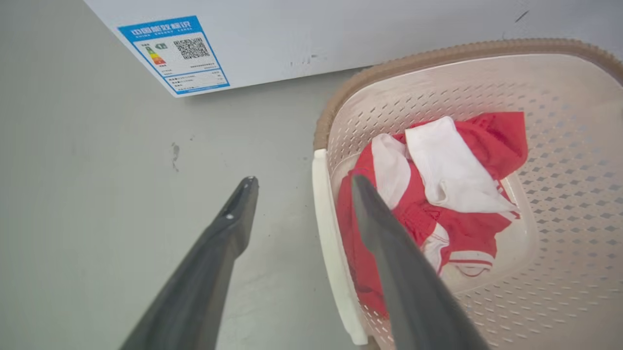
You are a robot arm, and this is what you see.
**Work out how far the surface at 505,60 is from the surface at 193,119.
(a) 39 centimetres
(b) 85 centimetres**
(a)

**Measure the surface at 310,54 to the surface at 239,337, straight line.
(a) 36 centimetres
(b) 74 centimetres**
(a)

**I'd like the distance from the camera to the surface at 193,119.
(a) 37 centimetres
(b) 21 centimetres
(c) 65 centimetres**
(a)

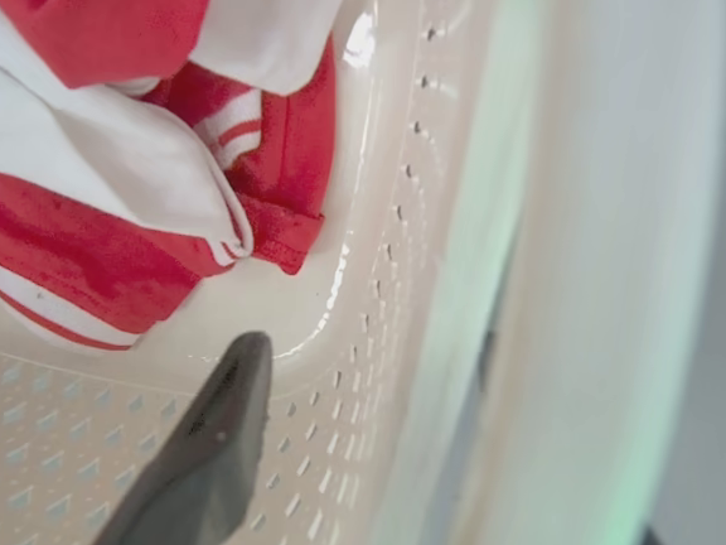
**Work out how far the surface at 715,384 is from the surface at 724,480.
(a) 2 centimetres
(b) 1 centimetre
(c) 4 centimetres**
(c)

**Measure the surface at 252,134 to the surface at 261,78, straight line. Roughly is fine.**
2 centimetres

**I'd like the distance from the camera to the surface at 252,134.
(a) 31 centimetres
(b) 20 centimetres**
(b)

